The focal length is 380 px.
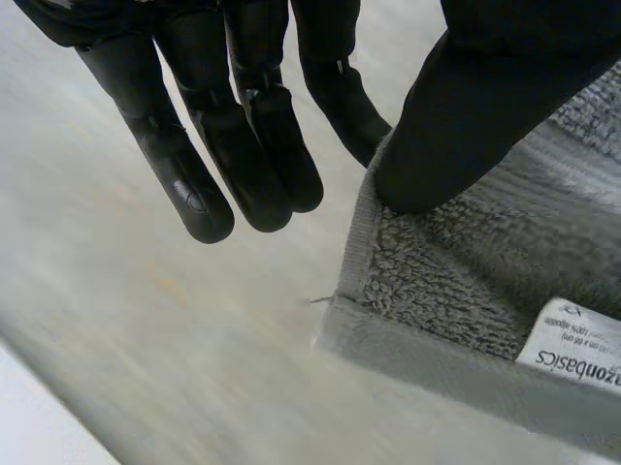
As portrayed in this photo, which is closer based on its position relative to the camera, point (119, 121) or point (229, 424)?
point (229, 424)

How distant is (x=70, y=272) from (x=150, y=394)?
0.726ft

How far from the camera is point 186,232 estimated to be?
563mm

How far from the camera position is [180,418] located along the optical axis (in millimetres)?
522

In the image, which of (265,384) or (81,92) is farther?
(81,92)

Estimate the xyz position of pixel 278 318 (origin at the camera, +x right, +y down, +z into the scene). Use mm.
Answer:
(-45, 115, 531)

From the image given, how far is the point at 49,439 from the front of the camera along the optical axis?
50.7 centimetres

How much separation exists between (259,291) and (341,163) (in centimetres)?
21.9

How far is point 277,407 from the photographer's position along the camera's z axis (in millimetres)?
512

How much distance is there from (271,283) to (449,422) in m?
0.298

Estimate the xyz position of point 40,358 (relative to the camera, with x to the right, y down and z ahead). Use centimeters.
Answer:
(-39.7, 18.1, 55.3)

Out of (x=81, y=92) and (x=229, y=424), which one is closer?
(x=229, y=424)

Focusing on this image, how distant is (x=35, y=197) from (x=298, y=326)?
46.4 centimetres

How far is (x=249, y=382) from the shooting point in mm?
521

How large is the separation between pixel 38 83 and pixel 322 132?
0.487 metres

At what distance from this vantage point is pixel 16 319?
566mm

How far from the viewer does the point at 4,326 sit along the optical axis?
565mm

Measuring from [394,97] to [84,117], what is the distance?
1.615 ft

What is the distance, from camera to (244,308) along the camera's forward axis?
1.762 feet

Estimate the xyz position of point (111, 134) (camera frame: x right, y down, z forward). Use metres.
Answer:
(-0.319, -0.162, 0.602)

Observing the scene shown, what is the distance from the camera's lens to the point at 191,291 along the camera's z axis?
0.548 meters
